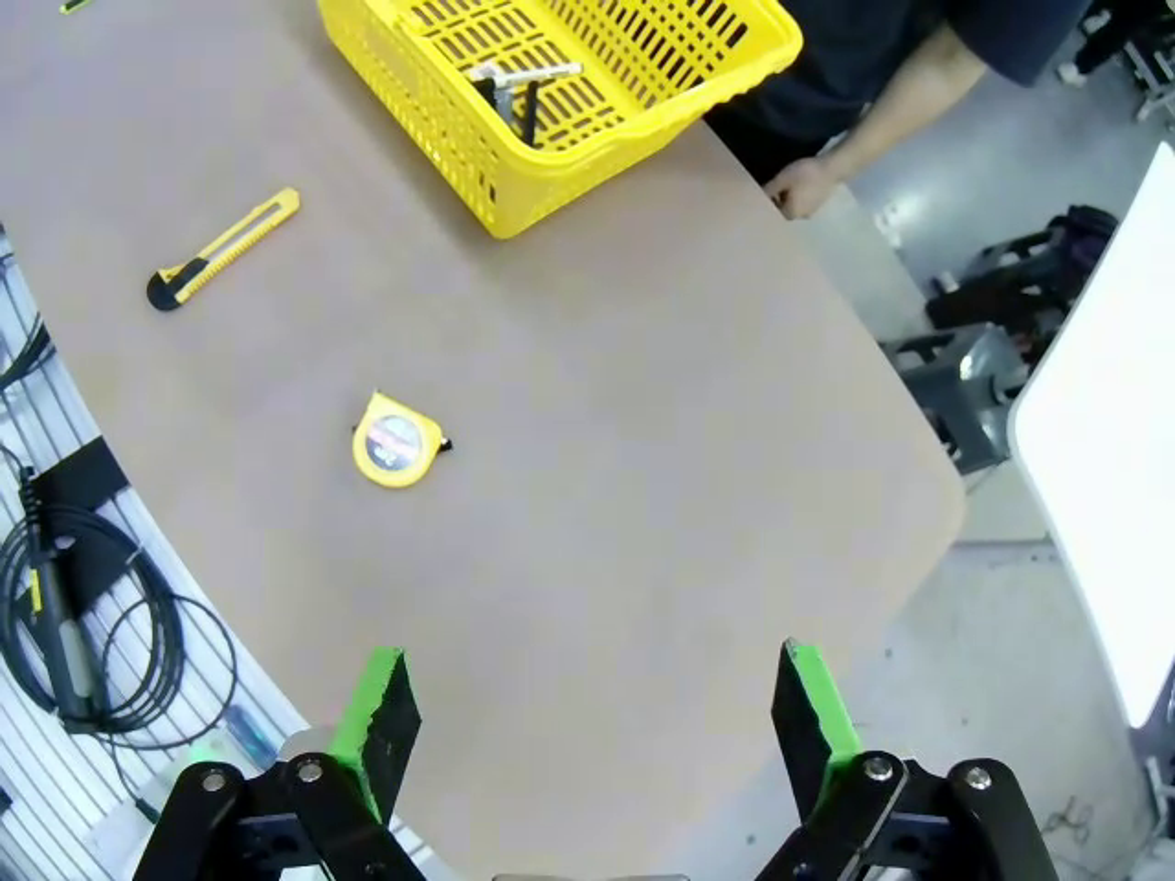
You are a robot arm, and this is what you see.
1. Confirm or deny: the tape measure is wider than 0.03 m. True or false?
True
2. For this image, determine the depth of the tape measure. I need it in m.
0.457
3. What is the direct line distance between the marker seen at (524,76) and the tape measure seen at (395,443)? I need it in m.
0.332
